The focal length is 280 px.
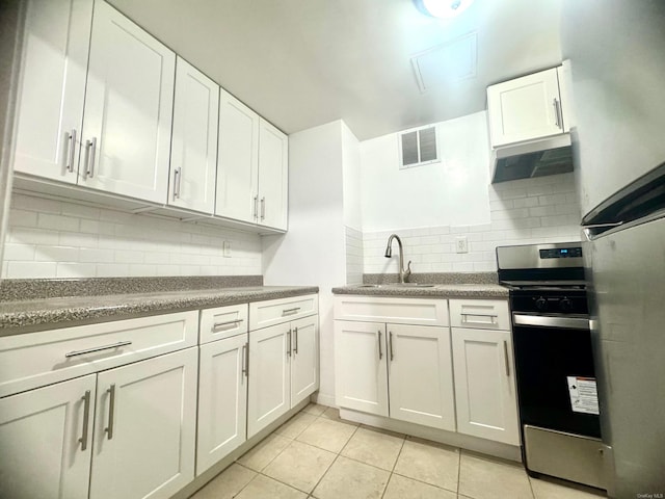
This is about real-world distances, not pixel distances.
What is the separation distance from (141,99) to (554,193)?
2.60m

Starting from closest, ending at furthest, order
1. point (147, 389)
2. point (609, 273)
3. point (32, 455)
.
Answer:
point (609, 273) < point (32, 455) < point (147, 389)

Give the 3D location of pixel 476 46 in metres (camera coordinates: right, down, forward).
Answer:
(0.81, -1.15, 1.56)

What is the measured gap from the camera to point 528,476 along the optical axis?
1.33m

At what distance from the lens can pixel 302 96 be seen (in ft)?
6.50

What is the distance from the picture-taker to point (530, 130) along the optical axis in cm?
169

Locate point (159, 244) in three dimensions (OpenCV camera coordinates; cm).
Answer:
(-107, -3, 170)

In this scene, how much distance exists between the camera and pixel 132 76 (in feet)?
4.46

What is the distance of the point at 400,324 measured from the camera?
1.70 m

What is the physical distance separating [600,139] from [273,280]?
88.5 inches

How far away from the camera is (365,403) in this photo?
1.76 metres

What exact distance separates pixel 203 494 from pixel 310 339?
1.01 m

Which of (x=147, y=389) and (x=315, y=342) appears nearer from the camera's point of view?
(x=147, y=389)

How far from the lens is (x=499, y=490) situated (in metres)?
1.25

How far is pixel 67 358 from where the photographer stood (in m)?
0.85

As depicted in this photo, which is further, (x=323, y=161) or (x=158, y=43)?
(x=323, y=161)

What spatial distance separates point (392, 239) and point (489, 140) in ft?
3.26

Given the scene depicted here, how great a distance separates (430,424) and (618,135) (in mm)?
1655

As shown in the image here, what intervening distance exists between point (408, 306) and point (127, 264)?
1.64 m

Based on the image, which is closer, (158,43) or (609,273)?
(609,273)

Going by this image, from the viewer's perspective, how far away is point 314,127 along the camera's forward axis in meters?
2.39

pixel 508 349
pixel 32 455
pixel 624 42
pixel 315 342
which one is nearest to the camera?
pixel 624 42

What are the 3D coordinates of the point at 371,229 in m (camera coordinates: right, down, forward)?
(0.36, -0.19, 2.52)
